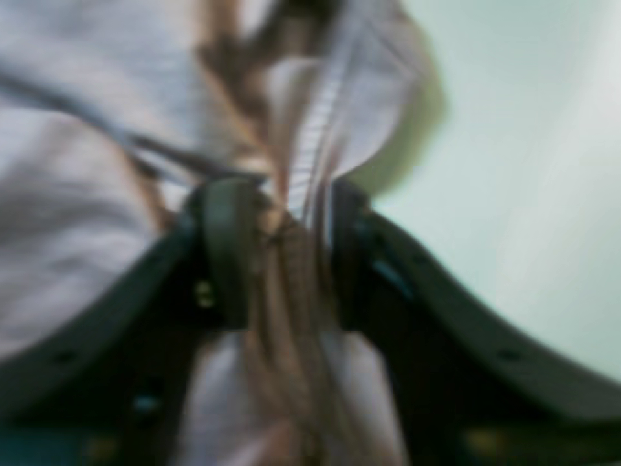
**Question:** Depth estimate for the surface at <112, 57>, please. (in metres)
**Answer:** 0.105 m

**Question:** How far back from the lens is the surface at <98, 255> (metres)?
**Answer:** 0.105 m

**Question:** Kindly provide the distance between the surface at <98, 255> and the surface at <129, 111>. (in metres)
**Answer:** 0.045 m

**Question:** distance camera the surface at <68, 307>
(in metres)
**Answer:** 0.105 m

**Question:** please estimate depth for the surface at <224, 164>
(in metres)
**Answer:** 0.104 m

